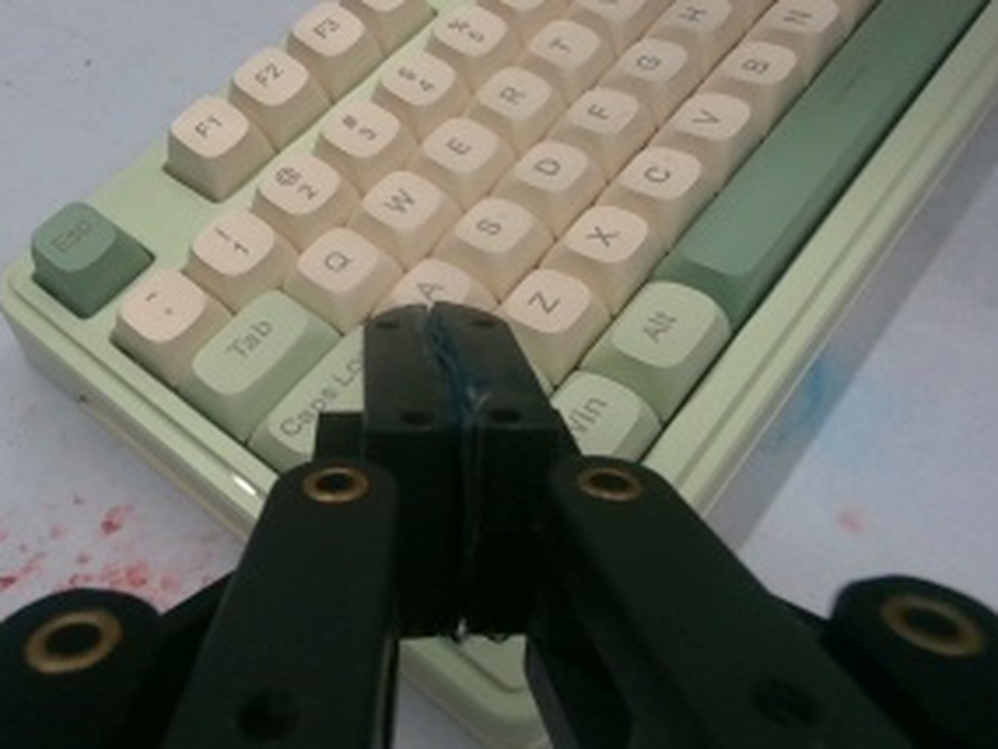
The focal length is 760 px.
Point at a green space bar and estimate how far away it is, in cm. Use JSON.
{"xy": [730, 253], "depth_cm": 13.5}
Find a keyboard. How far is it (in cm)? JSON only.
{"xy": [632, 173], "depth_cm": 14.8}
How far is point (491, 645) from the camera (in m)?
0.114
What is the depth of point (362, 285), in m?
0.143
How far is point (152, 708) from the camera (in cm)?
5.9
